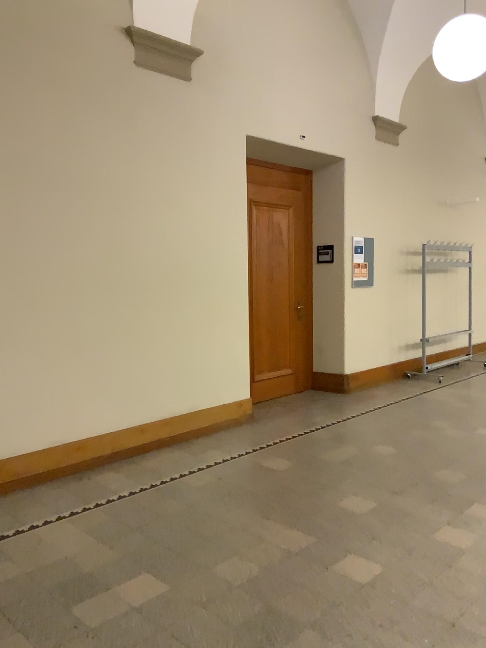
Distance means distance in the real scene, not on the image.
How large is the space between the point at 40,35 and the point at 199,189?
1.66 m

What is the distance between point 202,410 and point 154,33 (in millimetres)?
3138

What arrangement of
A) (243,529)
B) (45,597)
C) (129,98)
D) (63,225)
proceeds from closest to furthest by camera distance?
(45,597), (243,529), (63,225), (129,98)

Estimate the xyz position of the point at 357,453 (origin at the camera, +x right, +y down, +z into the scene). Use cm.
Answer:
(87, 103, 408)

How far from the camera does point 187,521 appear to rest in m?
3.00

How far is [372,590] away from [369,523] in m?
0.62

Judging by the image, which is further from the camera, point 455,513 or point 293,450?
point 293,450

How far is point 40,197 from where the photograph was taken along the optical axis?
364 centimetres

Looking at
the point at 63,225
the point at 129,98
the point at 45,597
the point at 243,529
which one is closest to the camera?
the point at 45,597

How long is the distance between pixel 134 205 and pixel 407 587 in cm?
317

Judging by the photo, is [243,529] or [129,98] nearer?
[243,529]

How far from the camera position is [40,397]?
3.70 m

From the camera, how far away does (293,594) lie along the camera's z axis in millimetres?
2293

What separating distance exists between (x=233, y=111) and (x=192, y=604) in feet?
13.2

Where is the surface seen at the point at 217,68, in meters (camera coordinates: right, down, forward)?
(-0.22, -2.20, 4.76)

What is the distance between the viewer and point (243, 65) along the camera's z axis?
16.2ft

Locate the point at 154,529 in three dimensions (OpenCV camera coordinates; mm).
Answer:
(-474, 1150, 2912)

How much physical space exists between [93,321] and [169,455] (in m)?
1.17

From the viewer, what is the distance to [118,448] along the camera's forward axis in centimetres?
414

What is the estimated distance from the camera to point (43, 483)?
359 centimetres

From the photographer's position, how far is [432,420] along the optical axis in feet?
16.1

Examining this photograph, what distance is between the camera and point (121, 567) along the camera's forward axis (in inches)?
99.7

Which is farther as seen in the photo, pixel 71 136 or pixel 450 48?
pixel 450 48
